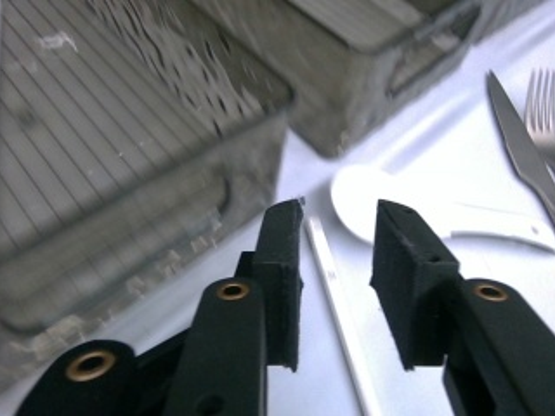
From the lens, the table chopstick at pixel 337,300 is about 7.1 inches away.
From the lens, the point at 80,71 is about 9.5 inches away.
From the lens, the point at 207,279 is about 7.2 inches away.
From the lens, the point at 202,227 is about 6.4 inches away.
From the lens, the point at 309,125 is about 8.4 inches away.
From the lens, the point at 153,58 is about 9.0 inches away.
